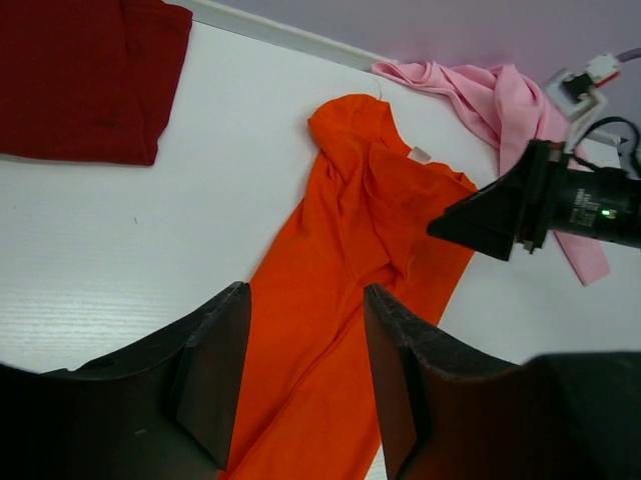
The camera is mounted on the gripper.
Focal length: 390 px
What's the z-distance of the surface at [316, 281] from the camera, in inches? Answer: ~16.5 in
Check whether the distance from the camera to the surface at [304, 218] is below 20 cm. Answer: No
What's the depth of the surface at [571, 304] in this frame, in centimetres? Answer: ~58.5 cm
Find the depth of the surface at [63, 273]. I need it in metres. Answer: ~0.332 m
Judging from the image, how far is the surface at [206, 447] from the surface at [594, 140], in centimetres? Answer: ~86.6 cm
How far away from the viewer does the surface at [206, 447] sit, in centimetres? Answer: ~9.4 cm
